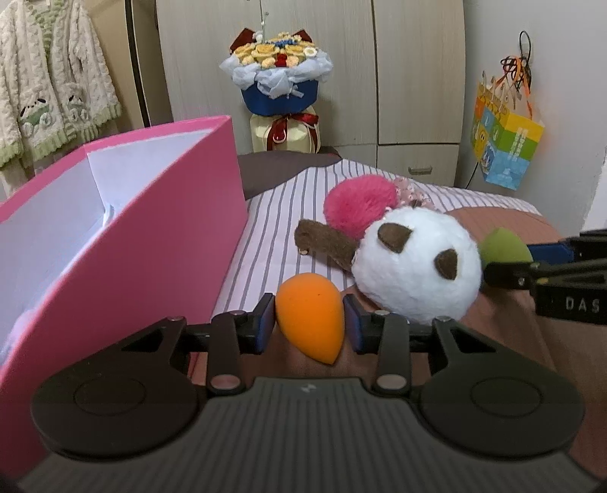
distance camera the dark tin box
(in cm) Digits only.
Not in the image.
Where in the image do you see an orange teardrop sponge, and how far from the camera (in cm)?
(307, 303), 13.7 cm
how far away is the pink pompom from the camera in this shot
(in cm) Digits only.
20.2
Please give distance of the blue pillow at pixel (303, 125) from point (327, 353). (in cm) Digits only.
No blue pillow in this image.
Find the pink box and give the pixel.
(152, 243)
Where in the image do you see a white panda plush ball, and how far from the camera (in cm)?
(413, 266), 14.5 cm
